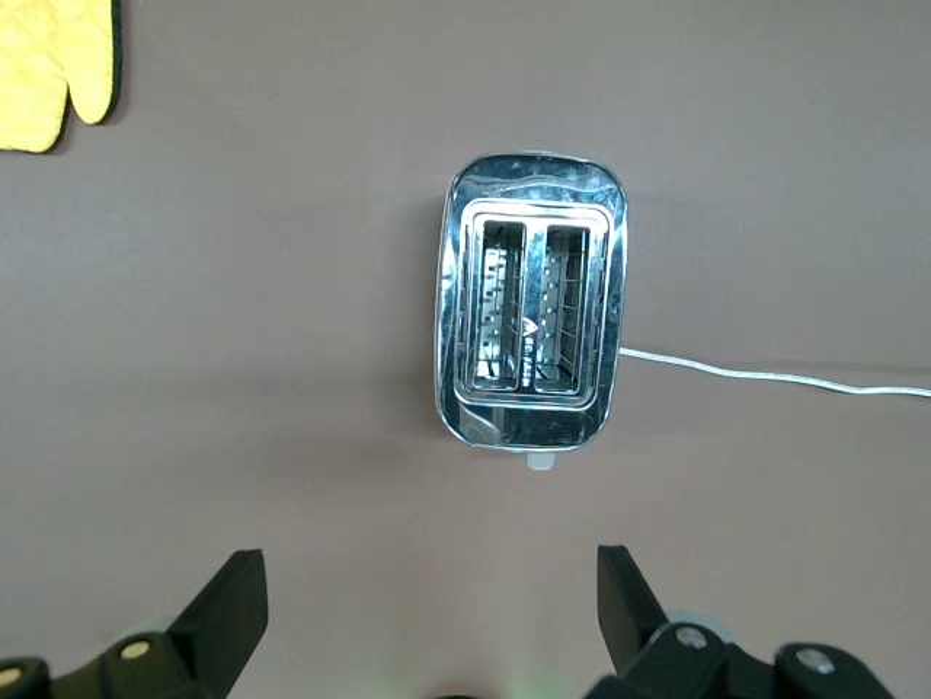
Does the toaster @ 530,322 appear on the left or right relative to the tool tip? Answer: Right.
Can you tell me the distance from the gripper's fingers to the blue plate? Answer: Not in view.
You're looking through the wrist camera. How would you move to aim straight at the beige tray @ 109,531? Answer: No beige tray in view.
